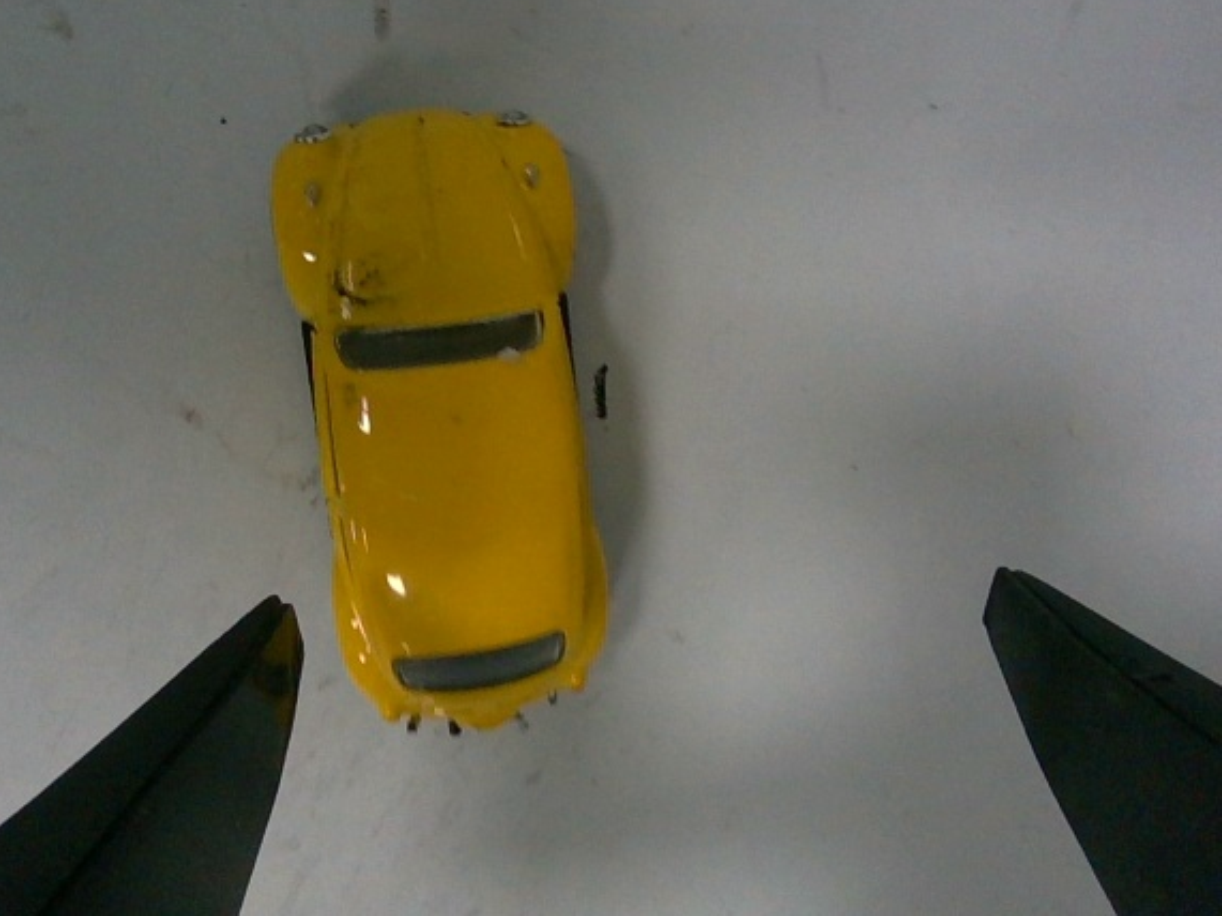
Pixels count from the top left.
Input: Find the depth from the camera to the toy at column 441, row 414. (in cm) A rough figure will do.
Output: Approximately 12 centimeters
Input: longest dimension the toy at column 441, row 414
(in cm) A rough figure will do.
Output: Approximately 9 centimeters
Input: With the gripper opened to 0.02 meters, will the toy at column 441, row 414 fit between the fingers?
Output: No
